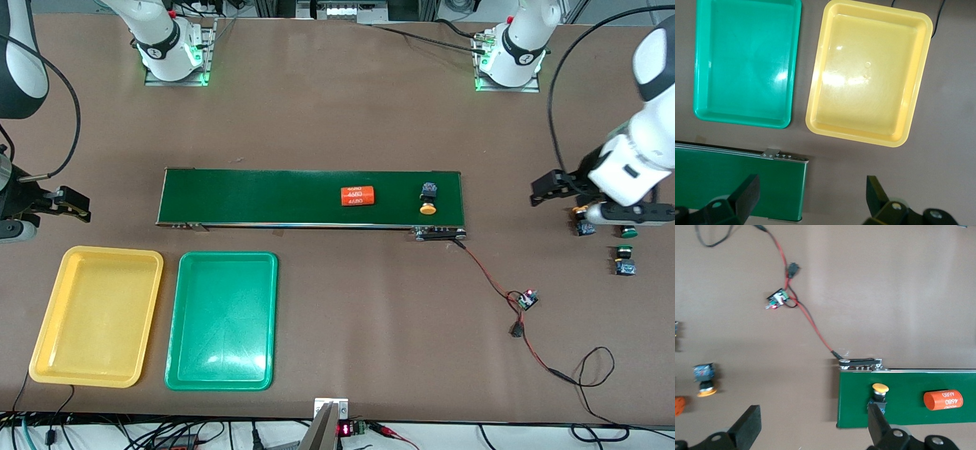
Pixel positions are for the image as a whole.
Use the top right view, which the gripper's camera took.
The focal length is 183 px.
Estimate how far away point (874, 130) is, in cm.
48.7
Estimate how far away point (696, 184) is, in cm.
43.7
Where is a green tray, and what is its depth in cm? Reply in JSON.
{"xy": [746, 61], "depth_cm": 47.4}
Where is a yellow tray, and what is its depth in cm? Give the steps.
Pixel: (867, 75)
Edge pixels: (815, 63), (920, 82)
Apparent size = sqrt((920 - 815)^2 + (82 - 63)^2) = 107 px
True size ≈ 26.3 cm
Depth = focal length * true size / apparent size = 183 * 26.3 / 107 = 45.0 cm
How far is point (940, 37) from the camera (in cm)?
46.1
